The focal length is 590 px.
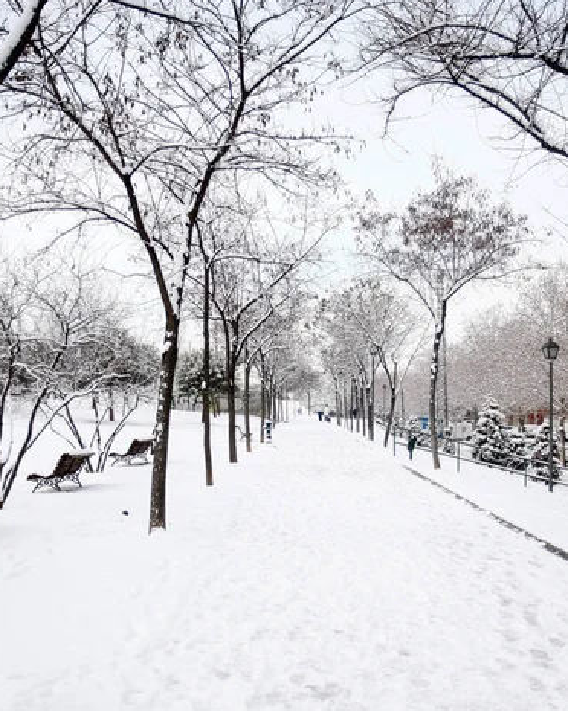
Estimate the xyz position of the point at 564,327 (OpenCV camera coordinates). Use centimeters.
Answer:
(1626, -165, 3380)

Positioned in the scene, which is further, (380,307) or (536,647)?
(380,307)

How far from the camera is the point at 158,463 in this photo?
31.9ft

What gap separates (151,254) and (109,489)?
8218 millimetres

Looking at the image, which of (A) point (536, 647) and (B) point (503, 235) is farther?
(B) point (503, 235)

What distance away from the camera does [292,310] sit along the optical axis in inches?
1230

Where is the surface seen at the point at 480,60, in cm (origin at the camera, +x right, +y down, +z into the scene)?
(248, -373, 725)

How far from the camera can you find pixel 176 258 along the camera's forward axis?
1036 centimetres

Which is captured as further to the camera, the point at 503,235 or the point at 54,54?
the point at 503,235

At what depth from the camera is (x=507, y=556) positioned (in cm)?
818

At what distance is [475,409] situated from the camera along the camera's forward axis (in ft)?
180

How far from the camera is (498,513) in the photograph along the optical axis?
36.8ft

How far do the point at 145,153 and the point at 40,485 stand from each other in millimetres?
10439

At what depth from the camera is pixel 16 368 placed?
1491cm

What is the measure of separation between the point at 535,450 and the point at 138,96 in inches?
1013

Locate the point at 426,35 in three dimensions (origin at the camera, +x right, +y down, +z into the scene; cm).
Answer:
(172, -386, 694)

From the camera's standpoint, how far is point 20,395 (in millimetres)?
20229

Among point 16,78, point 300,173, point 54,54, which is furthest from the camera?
point 300,173

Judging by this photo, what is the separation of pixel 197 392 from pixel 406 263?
4376 centimetres

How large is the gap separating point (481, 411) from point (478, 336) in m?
24.2

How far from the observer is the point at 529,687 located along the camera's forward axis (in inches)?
169

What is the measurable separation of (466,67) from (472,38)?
47 centimetres

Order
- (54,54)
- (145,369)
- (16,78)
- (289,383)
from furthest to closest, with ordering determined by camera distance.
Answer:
(289,383) > (145,369) > (16,78) > (54,54)
